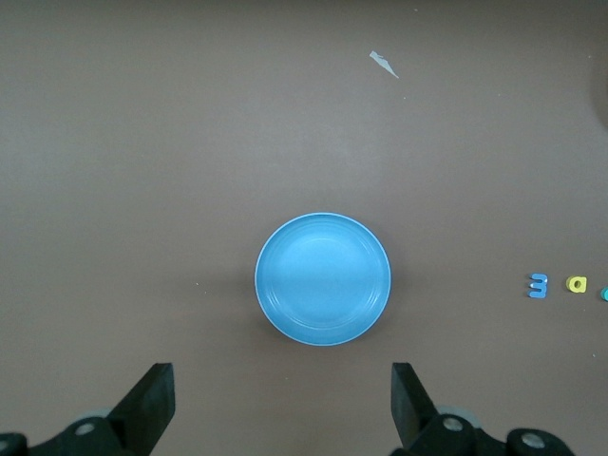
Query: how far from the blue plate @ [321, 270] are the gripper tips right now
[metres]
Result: The gap is 0.390 metres.
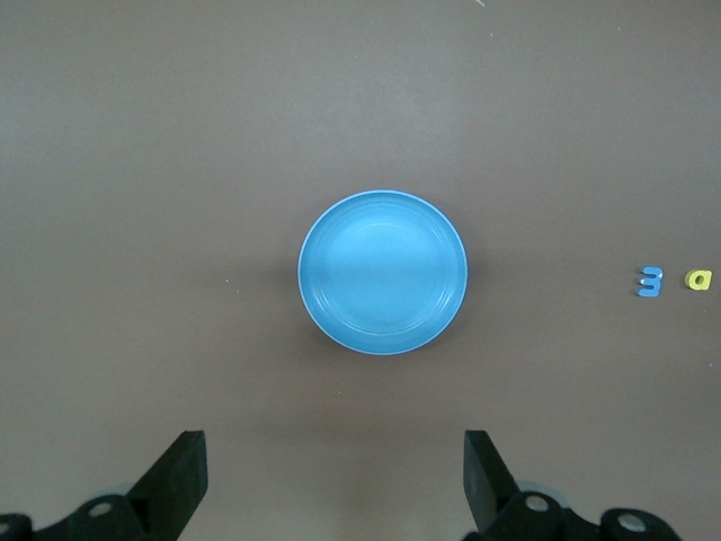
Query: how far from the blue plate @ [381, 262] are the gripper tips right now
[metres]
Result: The gap is 0.371 metres.
